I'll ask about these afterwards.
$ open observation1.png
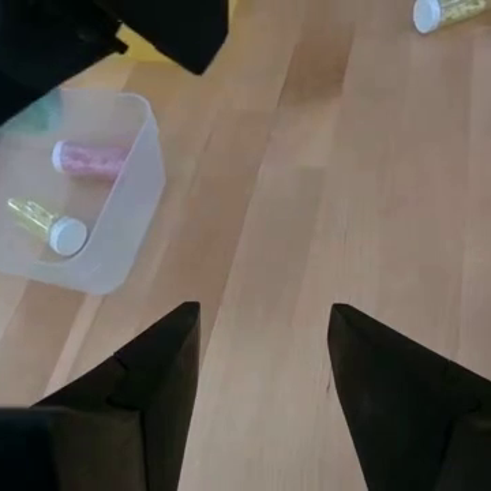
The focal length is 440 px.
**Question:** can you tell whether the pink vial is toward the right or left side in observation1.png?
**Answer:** Left.

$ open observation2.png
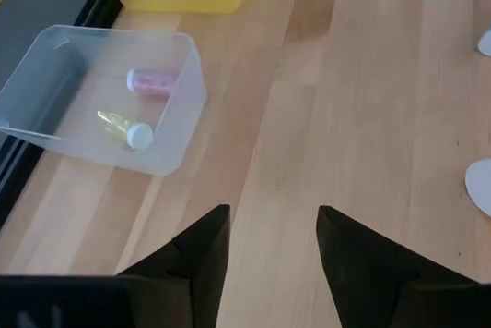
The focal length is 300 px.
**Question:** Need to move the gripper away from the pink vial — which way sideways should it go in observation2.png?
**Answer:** Right.

